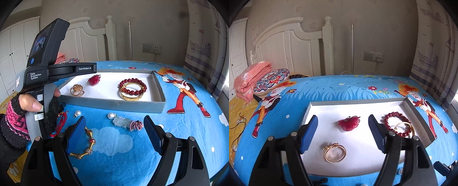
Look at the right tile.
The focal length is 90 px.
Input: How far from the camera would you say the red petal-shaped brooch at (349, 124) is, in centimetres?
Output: The depth is 17.6 centimetres.
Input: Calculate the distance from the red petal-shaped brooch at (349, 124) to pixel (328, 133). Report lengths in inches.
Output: I get 2.0 inches.
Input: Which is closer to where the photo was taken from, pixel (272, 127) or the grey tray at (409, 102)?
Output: That would be pixel (272, 127).
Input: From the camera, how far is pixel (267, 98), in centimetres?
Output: Somewhere near 26.6 centimetres.
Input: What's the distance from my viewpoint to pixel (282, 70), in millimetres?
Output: Approximately 595 millimetres.
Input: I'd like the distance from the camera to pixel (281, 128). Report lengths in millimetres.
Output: The depth is 173 millimetres.
